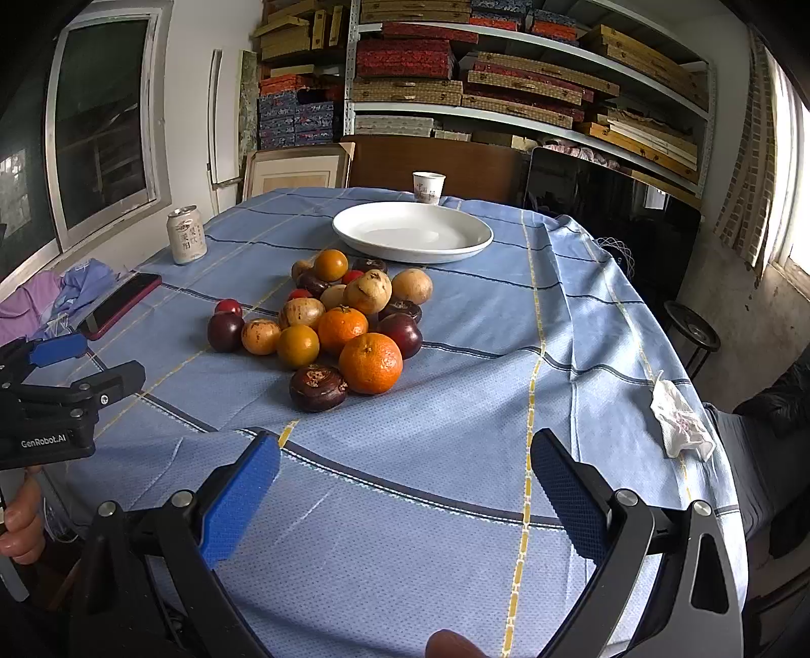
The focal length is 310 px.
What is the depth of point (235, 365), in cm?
24.8
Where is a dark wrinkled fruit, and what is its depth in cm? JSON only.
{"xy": [318, 388], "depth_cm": 21.2}
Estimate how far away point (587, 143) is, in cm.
107.9
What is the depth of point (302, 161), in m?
1.36
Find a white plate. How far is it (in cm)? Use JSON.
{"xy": [413, 233], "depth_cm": 52.4}
